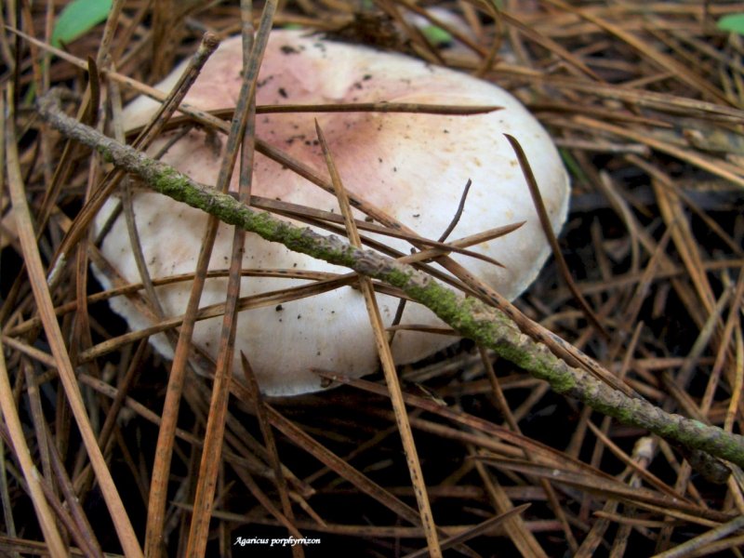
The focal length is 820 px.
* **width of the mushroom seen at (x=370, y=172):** 8 cm
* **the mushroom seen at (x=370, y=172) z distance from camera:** 13 cm
